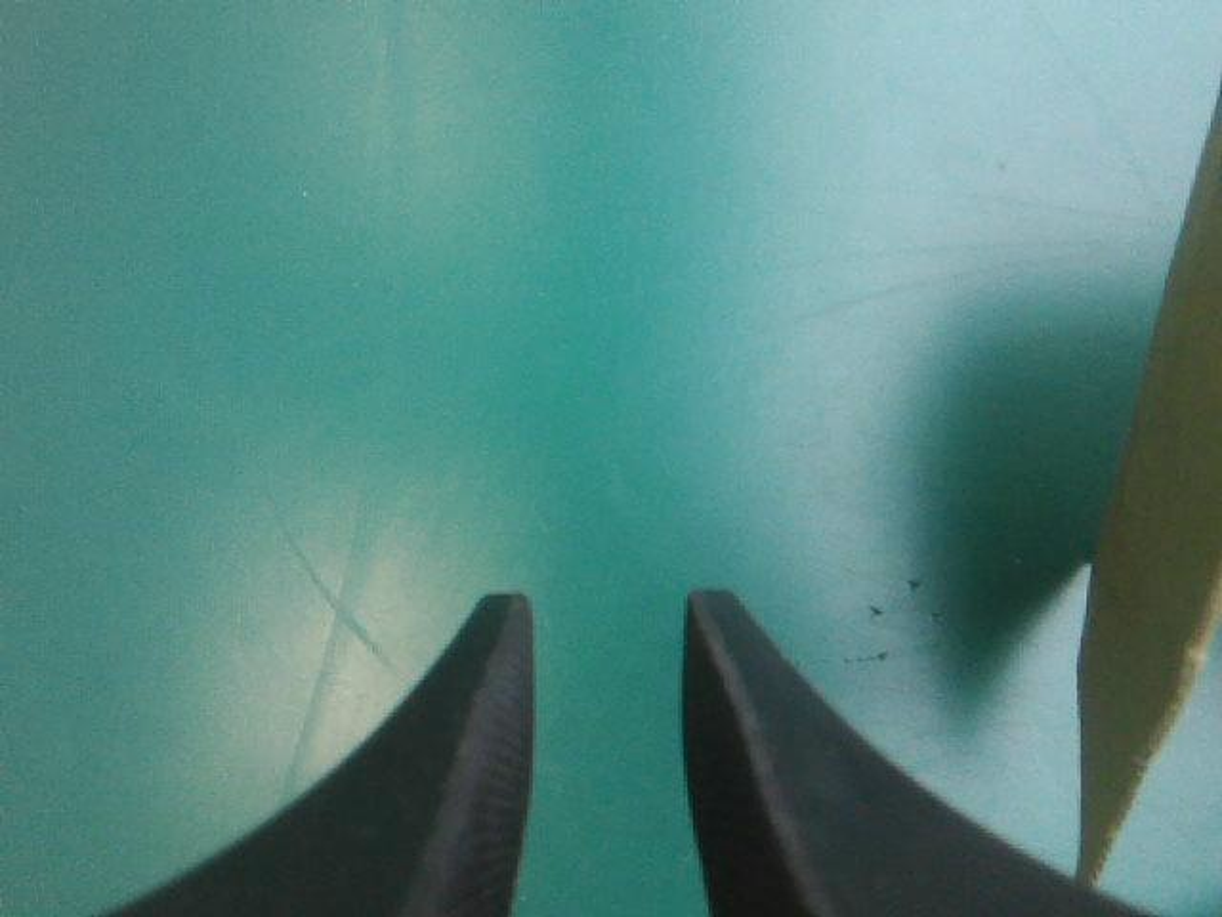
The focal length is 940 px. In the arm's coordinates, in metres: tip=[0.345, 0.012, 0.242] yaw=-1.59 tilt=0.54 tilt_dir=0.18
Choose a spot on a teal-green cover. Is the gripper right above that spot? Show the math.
Teal-green cover: pixel (575, 287)
Spot straight below the gripper: (677, 606)
Gap right in the picture ≈ -0.027 m
Gap up in the picture ≈ 0.097 m
Picture right, in the arm's axes = (cos(yaw), sin(yaw)) = (cos(-1.59), sin(-1.59)) = (-0.019, -1.000)
Picture up, in the arm's axes = (-sin(yaw), cos(yaw)) = (1.000, -0.019)
Move = gap right · picture right + gap up · picture up = -0.027 · (-0.019, -1.000) + 0.097 · (1.000, -0.019) = (0.098, 0.025) m
Goal = tip + move = (0.345, 0.012) + (0.098, 0.025) = (0.443, 0.037) m
Length of the move = √(0.098² + 0.025²) = 0.101 m
Lined up (within 0.02 m)? 0.101 ≥ 0.02, so no
